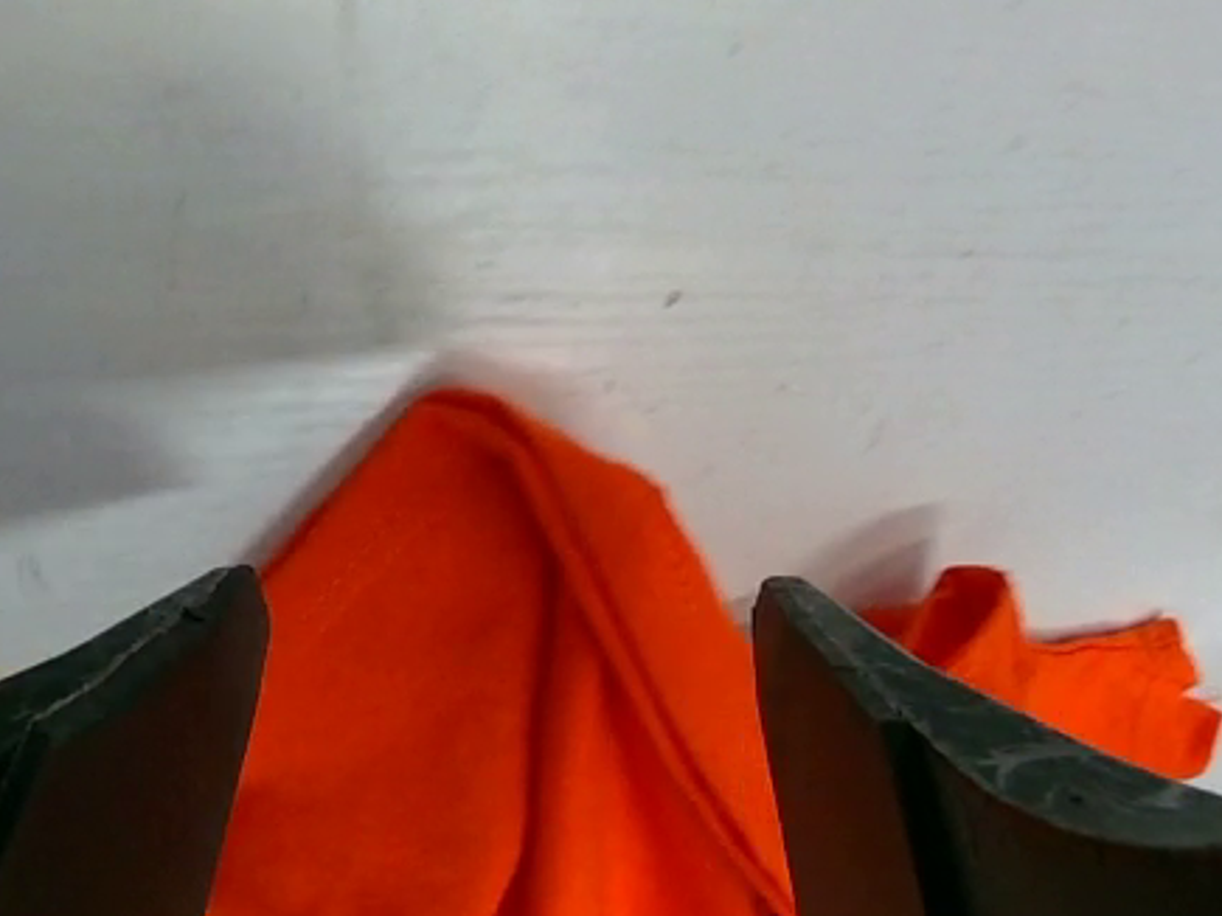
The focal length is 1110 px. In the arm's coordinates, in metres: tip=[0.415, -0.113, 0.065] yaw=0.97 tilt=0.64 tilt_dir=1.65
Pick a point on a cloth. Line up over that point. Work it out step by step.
Cloth: pixel (504, 813)
Going straight down, the gripper lands at: (396, 482)
Error right in the image ~ 0.008 m
Error up in the image ~ -0.061 m
Image right, in the arm's axes = (cos(yaw), sin(yaw)) = (cos(0.97), sin(0.97)) = (0.565, 0.825)
Image up, in the arm's axes = (-sin(yaw), cos(yaw)) = (-0.825, 0.565)
Move = error right * image right + error up * image up = 0.008 * (0.565, 0.825) + (-0.061) * (-0.825, 0.565) = (0.055, -0.028) m
Goal = tip + move = (0.415, -0.113) + (0.055, -0.028) = (0.470, -0.141) m
Length of the move = sqrt(0.055**2 + (-0.028)**2) = 0.062 m
Lined up already (within 0.02 m)? 0.062 >= 0.02, so no
